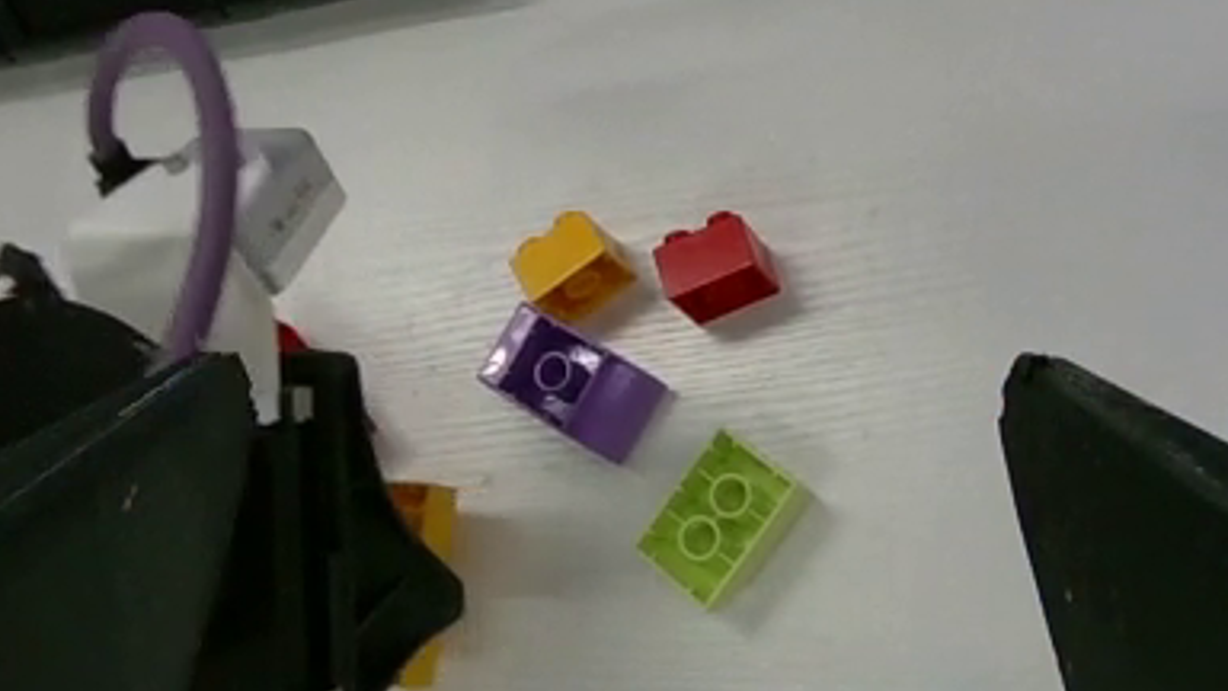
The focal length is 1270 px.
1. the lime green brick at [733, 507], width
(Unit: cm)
about 3.4 cm
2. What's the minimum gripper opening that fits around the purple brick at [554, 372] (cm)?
about 3.2 cm
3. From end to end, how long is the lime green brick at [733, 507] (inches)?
about 1.8 in
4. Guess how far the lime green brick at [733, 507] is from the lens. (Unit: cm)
about 39.3 cm
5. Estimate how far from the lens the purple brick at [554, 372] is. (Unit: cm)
about 43.0 cm
